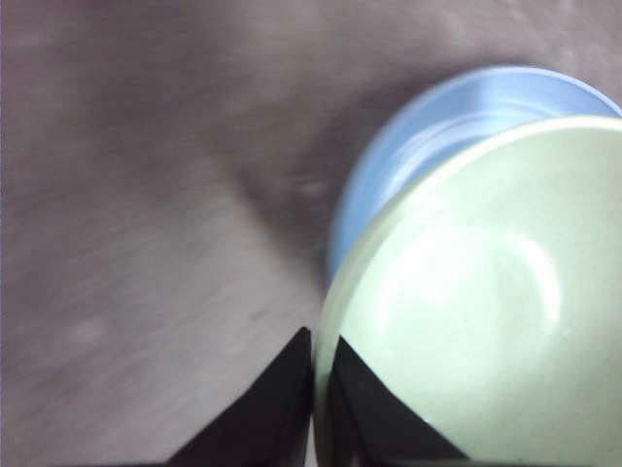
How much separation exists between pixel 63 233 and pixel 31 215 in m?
0.016

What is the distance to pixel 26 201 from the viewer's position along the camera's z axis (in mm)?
201

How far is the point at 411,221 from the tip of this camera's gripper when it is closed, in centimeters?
4.7

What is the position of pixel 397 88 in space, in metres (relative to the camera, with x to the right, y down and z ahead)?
(0.042, -0.077, 0.235)

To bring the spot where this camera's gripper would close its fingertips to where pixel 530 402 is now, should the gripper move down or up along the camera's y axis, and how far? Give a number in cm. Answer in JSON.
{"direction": "down", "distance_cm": 2.9}

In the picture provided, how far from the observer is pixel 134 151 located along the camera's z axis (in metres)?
0.210

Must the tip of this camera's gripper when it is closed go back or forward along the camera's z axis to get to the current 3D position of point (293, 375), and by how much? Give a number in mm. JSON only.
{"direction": "back", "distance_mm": 30}

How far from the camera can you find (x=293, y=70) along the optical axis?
0.735 feet

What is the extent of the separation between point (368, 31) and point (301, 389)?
19.8 cm

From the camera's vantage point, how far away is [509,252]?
0.154 m

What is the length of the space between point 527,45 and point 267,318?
20.9cm

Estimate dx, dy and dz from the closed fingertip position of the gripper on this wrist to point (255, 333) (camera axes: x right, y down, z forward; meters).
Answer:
(-0.033, 0.021, 0.100)

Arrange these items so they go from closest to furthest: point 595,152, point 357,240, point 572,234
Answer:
point 357,240 → point 595,152 → point 572,234

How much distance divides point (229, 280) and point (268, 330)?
3.2 centimetres

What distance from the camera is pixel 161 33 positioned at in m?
0.211

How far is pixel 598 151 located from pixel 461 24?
0.145 meters

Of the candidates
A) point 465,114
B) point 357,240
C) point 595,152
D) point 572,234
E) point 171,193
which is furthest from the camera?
point 465,114

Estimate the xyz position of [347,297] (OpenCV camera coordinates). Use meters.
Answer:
(0.007, 0.015, 0.102)

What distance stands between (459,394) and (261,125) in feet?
0.495

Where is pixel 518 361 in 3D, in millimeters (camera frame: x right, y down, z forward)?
(71, 45, 157)

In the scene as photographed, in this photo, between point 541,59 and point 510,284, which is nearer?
point 510,284

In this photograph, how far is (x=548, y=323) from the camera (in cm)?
15.9

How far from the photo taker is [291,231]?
225mm

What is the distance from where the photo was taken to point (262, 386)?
0.294 ft

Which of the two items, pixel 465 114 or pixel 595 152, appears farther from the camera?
pixel 465 114

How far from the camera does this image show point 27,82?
0.200 m
